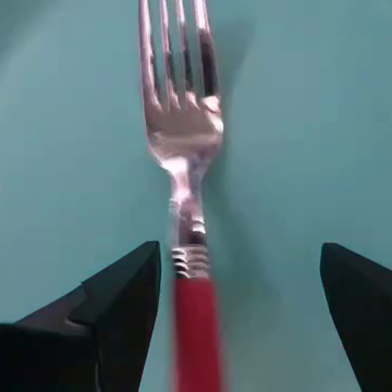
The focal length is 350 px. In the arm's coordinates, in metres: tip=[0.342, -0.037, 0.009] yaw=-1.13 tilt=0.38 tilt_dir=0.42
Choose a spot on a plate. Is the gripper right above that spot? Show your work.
Plate: at (390, 130)
Going straight down, the gripper lands at: (245, 252)
Offset right in the image: about 0.054 m
Offset up in the image: about 0.045 m
Image right, in the arm's axes = (cos(yaw), sin(yaw)) = (cos(-1.13), sin(-1.13)) = (0.427, -0.904)
Image up, in the arm's axes = (-sin(yaw), cos(yaw)) = (0.904, 0.427)
Move = offset right * image right + offset up * image up = 0.054 * (0.427, -0.904) + 0.045 * (0.904, 0.427) = (0.064, -0.030) m
Goal = tip + move = (0.342, -0.037) + (0.064, -0.030) = (0.406, -0.067) m
Distance to move = sqrt(0.064^2 + (-0.030)^2) = 0.071 m
Lined up (within 0.02 m)? 0.071 >= 0.02, so no
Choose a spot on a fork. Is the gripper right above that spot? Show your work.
Fork: at (183, 120)
Going straight down, the gripper lands at: (245, 252)
Offset right in the image: about -0.022 m
Offset up in the image: about 0.046 m
Image right, in the arm's axes = (cos(yaw), sin(yaw)) = (cos(-1.13), sin(-1.13)) = (0.427, -0.904)
Image up, in the arm's axes = (-sin(yaw), cos(yaw)) = (0.904, 0.427)
Move = offset right * image right + offset up * image up = -0.022 * (0.427, -0.904) + 0.046 * (0.904, 0.427) = (0.032, 0.040) m
Goal = tip + move = (0.342, -0.037) + (0.032, 0.040) = (0.374, 0.003) m
Distance to move = sqrt(0.032^2 + 0.040^2) = 0.051 m
Lined up (within 0.02 m)? 0.051 >= 0.02, so no
